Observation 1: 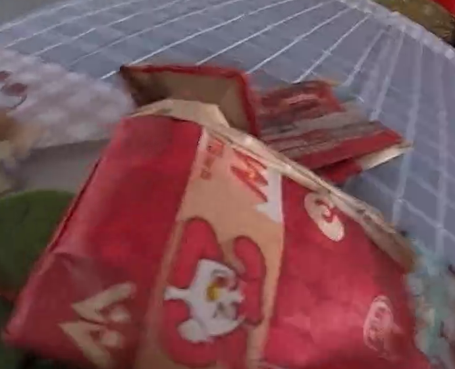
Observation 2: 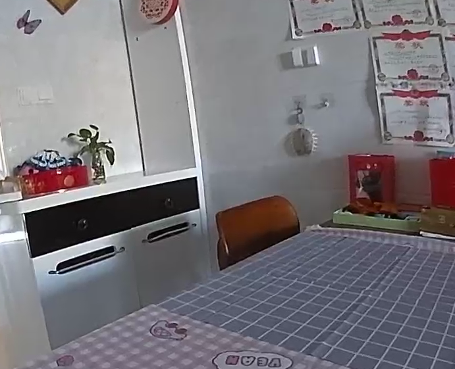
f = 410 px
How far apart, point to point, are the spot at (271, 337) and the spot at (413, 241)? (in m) roughly 0.620 meters
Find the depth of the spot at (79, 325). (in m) Maybe 1.299 meters.
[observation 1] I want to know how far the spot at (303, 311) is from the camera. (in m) It's 0.089 meters away.
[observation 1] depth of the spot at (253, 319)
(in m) 0.084 meters or so.
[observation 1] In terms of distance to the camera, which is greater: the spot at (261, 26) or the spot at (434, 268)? The spot at (261, 26), I'd say.
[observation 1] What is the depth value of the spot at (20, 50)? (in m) Looks like 0.278 meters.
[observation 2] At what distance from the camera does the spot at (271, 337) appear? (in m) Roughly 0.525 meters from the viewpoint.
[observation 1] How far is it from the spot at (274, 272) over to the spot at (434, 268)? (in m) Straight line: 0.157 meters.
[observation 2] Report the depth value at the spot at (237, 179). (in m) Somewhere near 1.801 meters.
